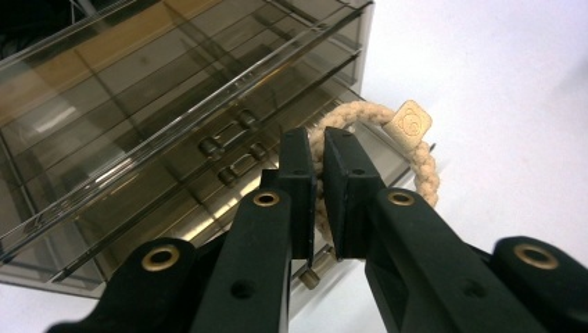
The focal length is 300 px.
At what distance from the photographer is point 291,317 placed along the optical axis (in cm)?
19.7

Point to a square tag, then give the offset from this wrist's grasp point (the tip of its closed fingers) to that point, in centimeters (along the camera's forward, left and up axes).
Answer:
(408, 124), offset (-0.5, -3.1, 1.7)

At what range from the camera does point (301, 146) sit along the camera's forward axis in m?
0.10

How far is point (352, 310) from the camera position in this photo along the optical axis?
0.20m

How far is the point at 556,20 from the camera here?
309 millimetres

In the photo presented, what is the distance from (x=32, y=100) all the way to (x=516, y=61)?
406mm

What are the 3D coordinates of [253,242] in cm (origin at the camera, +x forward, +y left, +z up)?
(6.1, 0.8, -1.5)

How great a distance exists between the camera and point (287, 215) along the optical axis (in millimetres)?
69

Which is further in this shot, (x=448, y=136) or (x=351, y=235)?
(x=448, y=136)

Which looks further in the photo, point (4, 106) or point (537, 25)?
point (537, 25)

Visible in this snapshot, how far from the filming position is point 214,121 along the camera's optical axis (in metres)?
0.16

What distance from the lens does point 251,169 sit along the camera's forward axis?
201 millimetres

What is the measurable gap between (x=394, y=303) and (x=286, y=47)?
141 mm

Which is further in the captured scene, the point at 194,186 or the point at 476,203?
the point at 476,203

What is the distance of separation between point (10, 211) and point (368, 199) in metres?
0.19

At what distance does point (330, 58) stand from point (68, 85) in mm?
184

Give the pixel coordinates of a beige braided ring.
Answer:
(422, 167)

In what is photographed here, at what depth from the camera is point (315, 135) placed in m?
0.11

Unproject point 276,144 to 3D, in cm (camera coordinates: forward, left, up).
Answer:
(21.5, 1.2, 1.5)
